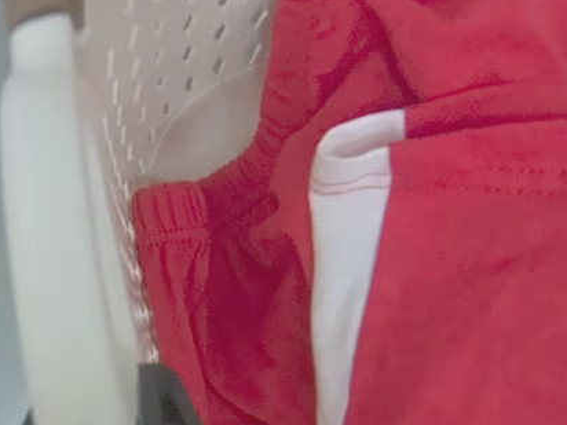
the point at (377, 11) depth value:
167 mm
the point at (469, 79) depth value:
164 mm
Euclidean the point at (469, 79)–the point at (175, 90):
71 mm
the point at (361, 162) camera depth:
164 mm
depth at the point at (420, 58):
164 mm
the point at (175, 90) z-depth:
184 mm
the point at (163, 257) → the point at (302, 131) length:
47 mm
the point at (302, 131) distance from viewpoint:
177 mm
